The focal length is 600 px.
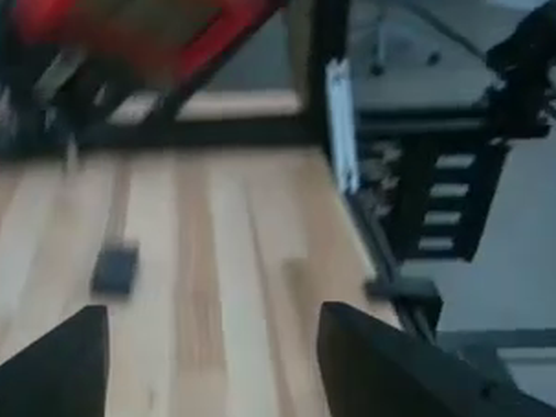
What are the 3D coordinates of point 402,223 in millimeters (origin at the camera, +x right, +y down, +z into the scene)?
(167, 21, 869)

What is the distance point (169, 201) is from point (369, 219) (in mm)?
218

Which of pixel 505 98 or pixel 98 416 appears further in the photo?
pixel 505 98

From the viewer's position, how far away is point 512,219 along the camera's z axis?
7.827 feet

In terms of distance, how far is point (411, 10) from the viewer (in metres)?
4.34

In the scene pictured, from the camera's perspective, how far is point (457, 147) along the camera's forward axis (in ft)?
2.70

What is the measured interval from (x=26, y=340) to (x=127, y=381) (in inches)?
3.90

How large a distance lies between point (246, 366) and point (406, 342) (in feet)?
1.25

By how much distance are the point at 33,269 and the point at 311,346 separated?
272 millimetres

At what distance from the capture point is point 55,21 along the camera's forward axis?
14.6cm

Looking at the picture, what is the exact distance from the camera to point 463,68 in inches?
144.40

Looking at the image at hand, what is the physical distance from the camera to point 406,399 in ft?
0.26

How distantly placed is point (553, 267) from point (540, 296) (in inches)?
7.48

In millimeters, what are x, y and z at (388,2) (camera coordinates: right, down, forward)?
(714, -1380, 4233)

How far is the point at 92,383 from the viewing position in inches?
3.31

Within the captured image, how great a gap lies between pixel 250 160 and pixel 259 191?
3.13 inches

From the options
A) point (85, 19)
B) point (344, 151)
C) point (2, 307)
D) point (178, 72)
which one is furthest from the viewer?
point (344, 151)

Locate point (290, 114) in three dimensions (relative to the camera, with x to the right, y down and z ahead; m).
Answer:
(0.014, -0.124, 0.814)

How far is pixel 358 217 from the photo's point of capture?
2.166ft

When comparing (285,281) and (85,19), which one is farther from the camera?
(285,281)

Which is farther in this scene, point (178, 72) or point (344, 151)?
point (344, 151)

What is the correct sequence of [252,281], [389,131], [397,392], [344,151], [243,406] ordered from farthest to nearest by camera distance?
[389,131], [344,151], [252,281], [243,406], [397,392]

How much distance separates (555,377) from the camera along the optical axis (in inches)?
66.10
